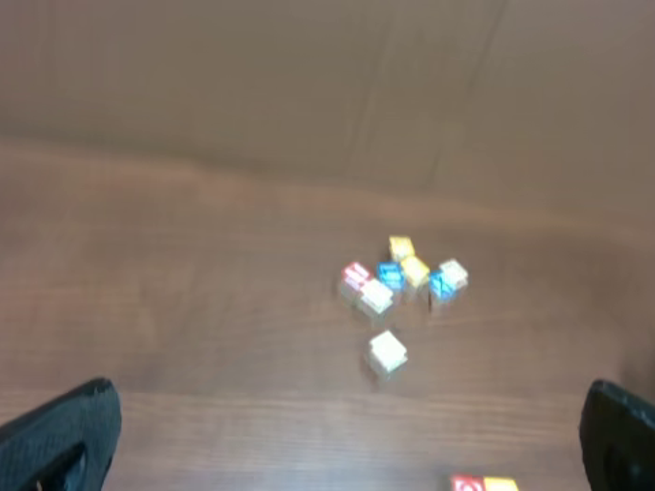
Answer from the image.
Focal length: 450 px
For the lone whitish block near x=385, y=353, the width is 4.1 centimetres.
